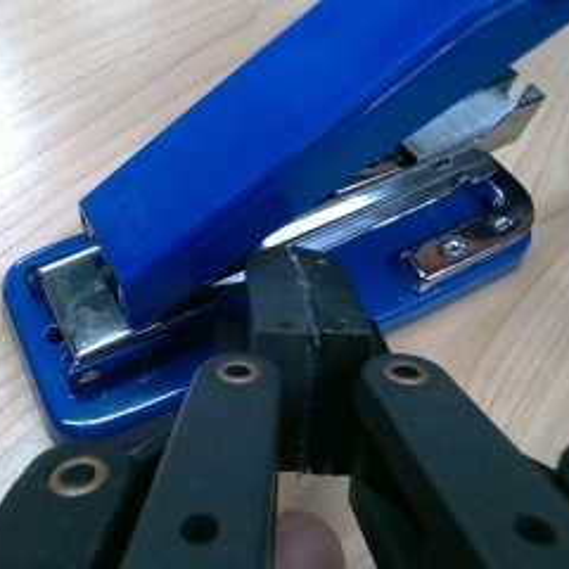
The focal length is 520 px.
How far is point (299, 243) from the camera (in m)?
0.103
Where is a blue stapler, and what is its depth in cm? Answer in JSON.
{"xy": [325, 157], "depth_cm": 8.0}
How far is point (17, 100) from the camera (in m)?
0.164
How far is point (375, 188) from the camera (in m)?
0.116
